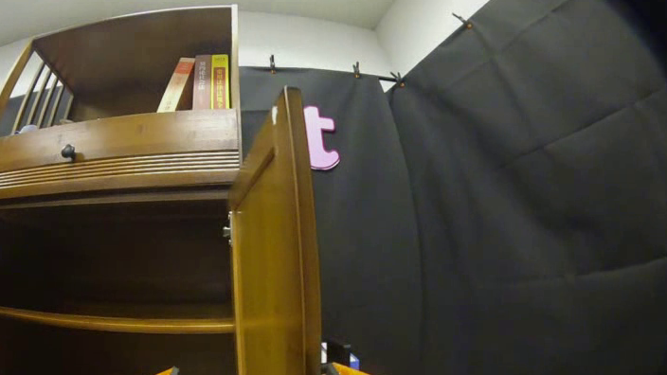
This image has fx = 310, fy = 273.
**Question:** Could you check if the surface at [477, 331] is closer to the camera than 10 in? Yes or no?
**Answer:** no

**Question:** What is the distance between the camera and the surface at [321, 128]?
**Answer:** 45.8 in

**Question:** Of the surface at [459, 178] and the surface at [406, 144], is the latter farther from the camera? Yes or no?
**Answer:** yes

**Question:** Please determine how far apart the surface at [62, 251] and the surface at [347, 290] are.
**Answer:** 36.1 in

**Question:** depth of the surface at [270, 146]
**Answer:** 8.5 in

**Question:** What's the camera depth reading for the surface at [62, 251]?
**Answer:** 23.0 in

